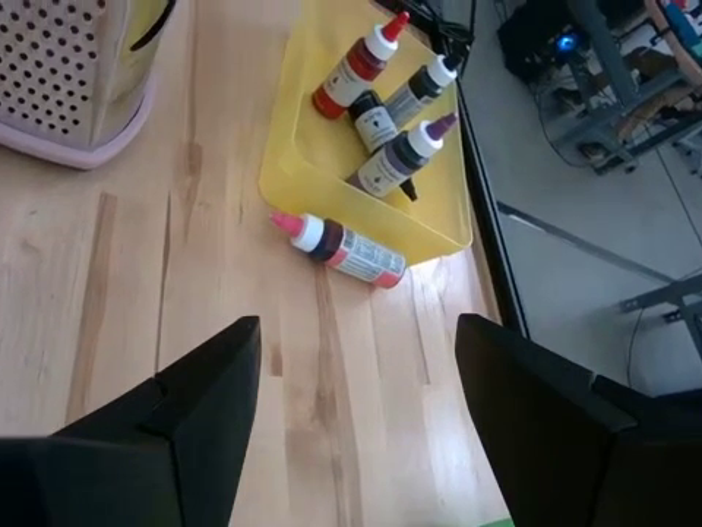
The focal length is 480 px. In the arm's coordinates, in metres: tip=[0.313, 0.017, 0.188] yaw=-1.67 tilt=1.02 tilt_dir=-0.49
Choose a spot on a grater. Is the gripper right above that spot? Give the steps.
Grater: pixel (29, 68)
Where the gripper would land: (147, 460)
Error right in the picture: about -0.110 m
Error up in the picture: about 0.168 m
Picture right, in the arm's axes = (cos(yaw), sin(yaw)) = (cos(-1.67), sin(-1.67)) = (-0.099, -0.995)
Picture up, in the arm's axes = (-sin(yaw), cos(yaw)) = (0.995, -0.099)
Move = error right * picture right + error up * picture up = -0.110 * (-0.099, -0.995) + 0.168 * (0.995, -0.099) = (0.178, 0.093) m
Target = tip + move = (0.313, 0.017) + (0.178, 0.093) = (0.491, 0.110) m
Length of the move = sqrt(0.178^2 + 0.093^2) = 0.201 m
Lined up (within 0.02 m)? 0.201 >= 0.02, so no
